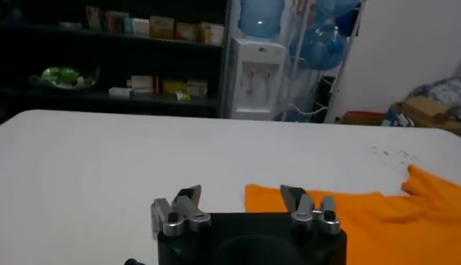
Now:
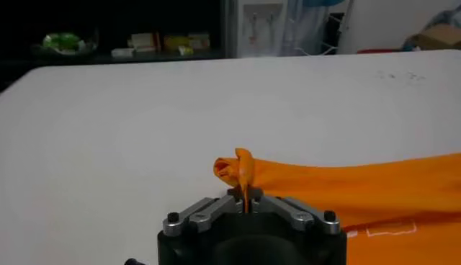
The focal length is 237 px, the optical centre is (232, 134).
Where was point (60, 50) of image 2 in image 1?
[58, 83]
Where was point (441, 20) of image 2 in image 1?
[421, 92]
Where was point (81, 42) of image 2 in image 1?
[80, 78]
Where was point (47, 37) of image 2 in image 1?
[47, 70]
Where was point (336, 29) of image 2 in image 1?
[328, 91]
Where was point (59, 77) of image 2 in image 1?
[47, 122]
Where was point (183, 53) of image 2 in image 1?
[180, 98]
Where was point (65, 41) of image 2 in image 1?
[64, 76]
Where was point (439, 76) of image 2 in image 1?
[429, 157]
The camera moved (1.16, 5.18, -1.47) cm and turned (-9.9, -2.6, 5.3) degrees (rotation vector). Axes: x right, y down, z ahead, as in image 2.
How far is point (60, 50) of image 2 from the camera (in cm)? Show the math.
Match in image 1: (58, 83)
Lens distortion: small
Without the rotation = (58, 83) rotated by (9.9, 2.6, -5.3) degrees = (61, 57)
Shift in y = 57 - 50 = 7 px, too small to triangulate
Depth ≈ 139.4 cm
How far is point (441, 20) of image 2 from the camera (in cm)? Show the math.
Match in image 1: (421, 92)
Lens distortion: small
Without the rotation = (421, 92) rotated by (9.9, 2.6, -5.3) degrees = (443, 25)
Shift in y = 25 - 20 = 5 px, too small to triangulate
Depth ≈ 191.4 cm
